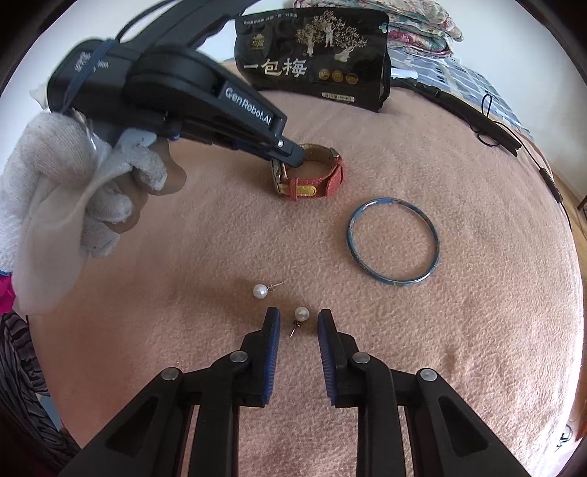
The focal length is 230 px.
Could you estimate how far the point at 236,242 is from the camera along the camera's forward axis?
0.516ft

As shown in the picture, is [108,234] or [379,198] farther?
[379,198]

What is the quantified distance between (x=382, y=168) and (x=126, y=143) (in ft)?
0.638

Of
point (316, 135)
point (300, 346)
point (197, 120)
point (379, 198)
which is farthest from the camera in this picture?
point (316, 135)

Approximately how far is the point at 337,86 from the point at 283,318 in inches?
11.29

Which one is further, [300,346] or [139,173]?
[300,346]

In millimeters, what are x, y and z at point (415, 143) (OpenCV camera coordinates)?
(134, -124, 203)

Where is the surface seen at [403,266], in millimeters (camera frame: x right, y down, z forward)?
(72, 8, 138)

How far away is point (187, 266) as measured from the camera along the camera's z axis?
0.497 feet

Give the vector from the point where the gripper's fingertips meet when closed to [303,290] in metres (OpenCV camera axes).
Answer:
(0.004, -0.015, 0.008)

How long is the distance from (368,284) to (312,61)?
0.963 feet

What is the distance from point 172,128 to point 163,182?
0.099ft

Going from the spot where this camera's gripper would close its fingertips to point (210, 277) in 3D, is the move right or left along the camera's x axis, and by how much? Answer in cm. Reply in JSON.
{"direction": "left", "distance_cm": 5.9}

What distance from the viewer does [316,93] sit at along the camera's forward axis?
0.257 metres

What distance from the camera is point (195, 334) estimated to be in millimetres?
129

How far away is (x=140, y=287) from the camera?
147 mm

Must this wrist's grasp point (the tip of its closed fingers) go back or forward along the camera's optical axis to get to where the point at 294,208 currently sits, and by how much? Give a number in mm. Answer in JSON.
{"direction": "forward", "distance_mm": 38}

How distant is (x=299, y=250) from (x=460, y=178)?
0.184 meters

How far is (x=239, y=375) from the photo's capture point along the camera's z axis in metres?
0.069

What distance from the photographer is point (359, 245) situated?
0.486 ft

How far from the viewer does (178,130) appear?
0.095m

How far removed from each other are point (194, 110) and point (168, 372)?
0.103 metres

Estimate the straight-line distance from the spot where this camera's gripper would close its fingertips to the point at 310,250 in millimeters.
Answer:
45

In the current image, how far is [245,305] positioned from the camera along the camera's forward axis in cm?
13.6

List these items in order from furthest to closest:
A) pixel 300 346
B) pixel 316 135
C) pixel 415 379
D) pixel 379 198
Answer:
pixel 316 135
pixel 379 198
pixel 300 346
pixel 415 379

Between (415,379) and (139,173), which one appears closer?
(415,379)

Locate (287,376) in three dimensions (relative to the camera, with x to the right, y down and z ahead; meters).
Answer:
(-0.004, 0.068, 0.114)
